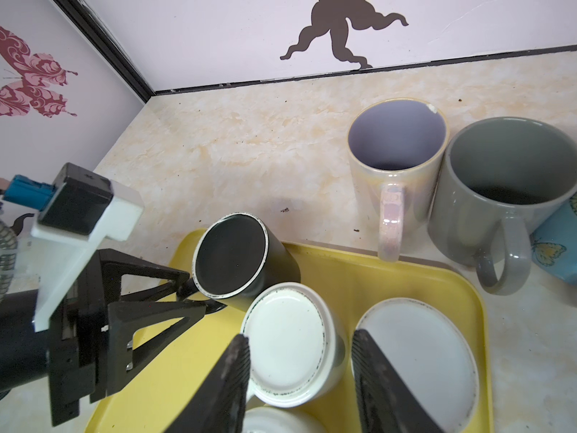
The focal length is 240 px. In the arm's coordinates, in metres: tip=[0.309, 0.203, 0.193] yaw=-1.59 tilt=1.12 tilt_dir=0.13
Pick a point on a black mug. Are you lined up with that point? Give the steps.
Black mug: pixel (243, 260)
Where the gripper would land if it went straight down: (354, 373)
Gap right in the picture ≈ -0.077 m
Gap up in the picture ≈ 0.078 m
Picture right, in the arm's axes = (cos(yaw), sin(yaw)) = (cos(-1.59), sin(-1.59)) = (-0.019, -1.000)
Picture up, in the arm's axes = (-sin(yaw), cos(yaw)) = (1.000, -0.019)
Move = gap right × picture right + gap up × picture up = -0.077 × (-0.019, -1.000) + 0.078 × (1.000, -0.019) = (0.079, 0.076) m
Target = tip + move = (0.309, 0.203) + (0.079, 0.076) = (0.388, 0.279) m
Length of the move = √(0.079² + 0.076²) = 0.110 m
Lined up (within 0.02 m)? 0.110 ≥ 0.02, so no
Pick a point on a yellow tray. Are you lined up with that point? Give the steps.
Yellow tray: pixel (353, 280)
Where the gripper would land if it went straight down: (354, 373)
Gap right in the picture ≈ 0.011 m
Gap up in the picture ≈ 0.082 m
Picture right, in the arm's axes = (cos(yaw), sin(yaw)) = (cos(-1.59), sin(-1.59)) = (-0.019, -1.000)
Picture up, in the arm's axes = (-sin(yaw), cos(yaw)) = (1.000, -0.019)
Move = gap right × picture right + gap up × picture up = 0.011 × (-0.019, -1.000) + 0.082 × (1.000, -0.019) = (0.082, -0.013) m
Target = tip + move = (0.309, 0.203) + (0.082, -0.013) = (0.391, 0.190) m
Length of the move = √(0.082² + (-0.013)²) = 0.083 m
Lined up (within 0.02 m)? 0.083 ≥ 0.02, so no
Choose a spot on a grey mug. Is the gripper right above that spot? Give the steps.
Grey mug: pixel (512, 172)
Where the gripper would land if it went straight down: (354, 373)
Gap right in the picture ≈ 0.170 m
Gap up in the picture ≈ 0.135 m
Picture right, in the arm's axes = (cos(yaw), sin(yaw)) = (cos(-1.59), sin(-1.59)) = (-0.019, -1.000)
Picture up, in the arm's axes = (-sin(yaw), cos(yaw)) = (1.000, -0.019)
Move = gap right × picture right + gap up × picture up = 0.170 × (-0.019, -1.000) + 0.135 × (1.000, -0.019) = (0.132, -0.173) m
Target = tip + move = (0.309, 0.203) + (0.132, -0.173) = (0.441, 0.030) m
Length of the move = √(0.132² + (-0.173)²) = 0.218 m
Lined up (within 0.02 m)? 0.218 ≥ 0.02, so no
